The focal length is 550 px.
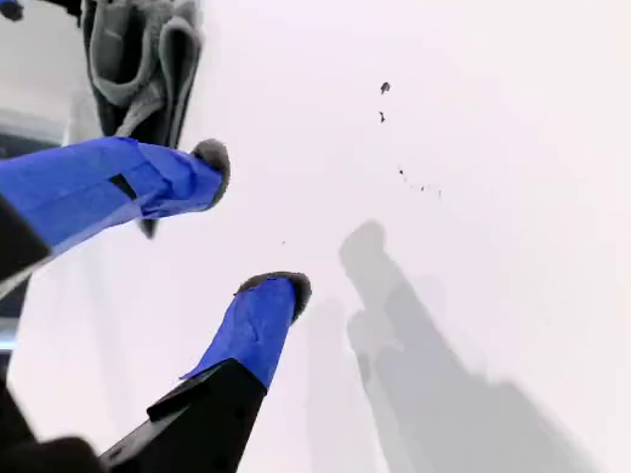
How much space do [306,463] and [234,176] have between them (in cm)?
12.6

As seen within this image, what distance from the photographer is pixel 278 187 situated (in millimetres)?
215

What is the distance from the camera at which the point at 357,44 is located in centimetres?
18.3

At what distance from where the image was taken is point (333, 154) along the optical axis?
18.7cm

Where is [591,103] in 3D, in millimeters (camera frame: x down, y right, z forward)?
(-28, 57, 112)

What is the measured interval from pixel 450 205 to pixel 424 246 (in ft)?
0.045

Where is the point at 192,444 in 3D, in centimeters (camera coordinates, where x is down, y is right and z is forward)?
(3.4, -2.0, 9.3)

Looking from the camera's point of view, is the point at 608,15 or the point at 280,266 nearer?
the point at 608,15

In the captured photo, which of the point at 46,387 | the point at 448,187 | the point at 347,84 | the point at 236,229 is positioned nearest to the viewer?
the point at 448,187

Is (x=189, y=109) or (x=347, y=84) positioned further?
(x=189, y=109)

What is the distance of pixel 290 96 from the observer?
0.215 m

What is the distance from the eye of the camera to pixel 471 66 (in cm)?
14.0

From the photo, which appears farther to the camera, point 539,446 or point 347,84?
point 347,84

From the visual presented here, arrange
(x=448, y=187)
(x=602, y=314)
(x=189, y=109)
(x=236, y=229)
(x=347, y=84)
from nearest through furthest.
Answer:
1. (x=602, y=314)
2. (x=448, y=187)
3. (x=347, y=84)
4. (x=236, y=229)
5. (x=189, y=109)

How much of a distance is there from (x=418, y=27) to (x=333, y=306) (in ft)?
0.293

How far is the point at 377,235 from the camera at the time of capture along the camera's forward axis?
0.536ft

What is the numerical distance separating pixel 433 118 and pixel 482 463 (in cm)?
8.8

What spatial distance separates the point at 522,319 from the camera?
0.397 feet

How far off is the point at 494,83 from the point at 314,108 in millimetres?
80

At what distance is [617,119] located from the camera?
108 mm

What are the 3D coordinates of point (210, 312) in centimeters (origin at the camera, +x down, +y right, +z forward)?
(3.5, -4.8, 25.3)

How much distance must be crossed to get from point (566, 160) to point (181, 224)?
220 mm

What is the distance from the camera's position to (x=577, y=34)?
0.382ft
